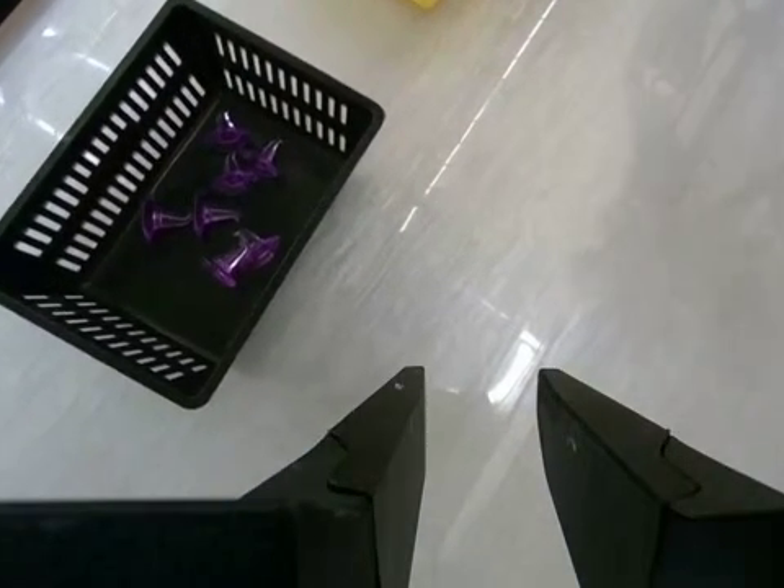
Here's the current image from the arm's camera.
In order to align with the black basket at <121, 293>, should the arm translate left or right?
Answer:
Left
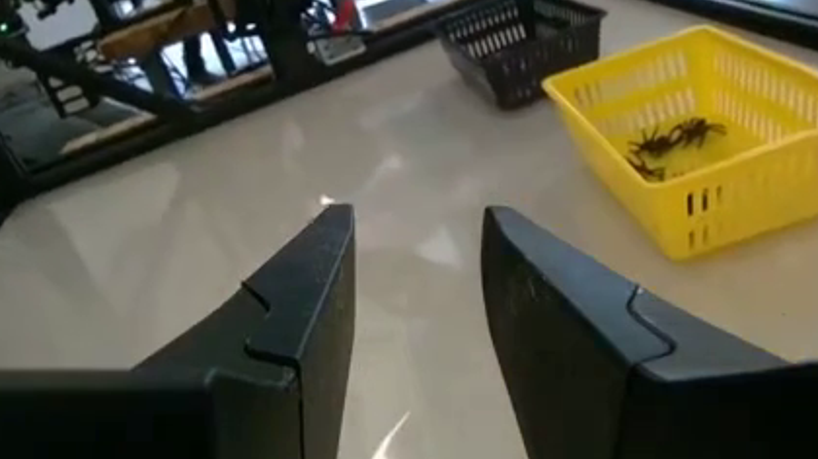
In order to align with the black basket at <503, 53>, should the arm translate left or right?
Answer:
Right
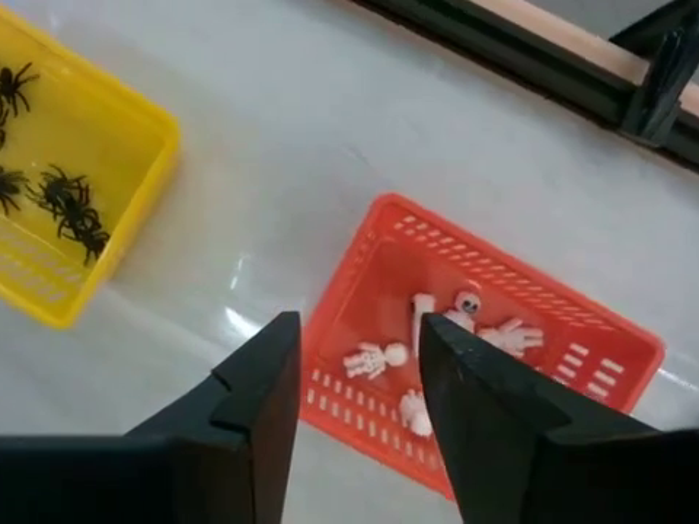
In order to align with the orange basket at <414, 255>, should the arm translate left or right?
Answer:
Right
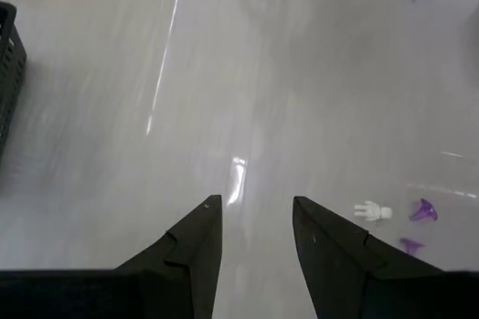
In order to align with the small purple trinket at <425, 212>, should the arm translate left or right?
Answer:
Right
